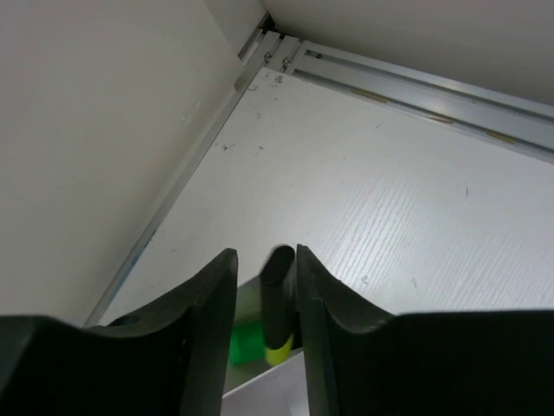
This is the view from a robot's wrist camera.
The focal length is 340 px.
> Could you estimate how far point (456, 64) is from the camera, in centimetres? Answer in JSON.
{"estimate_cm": 34.6}
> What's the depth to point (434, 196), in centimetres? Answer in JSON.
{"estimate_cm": 30.8}
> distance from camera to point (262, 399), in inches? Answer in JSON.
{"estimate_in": 12.0}
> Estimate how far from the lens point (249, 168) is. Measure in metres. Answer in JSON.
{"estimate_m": 0.382}
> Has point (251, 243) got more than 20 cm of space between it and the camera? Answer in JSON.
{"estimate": true}
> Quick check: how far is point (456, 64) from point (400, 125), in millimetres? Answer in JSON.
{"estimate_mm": 89}
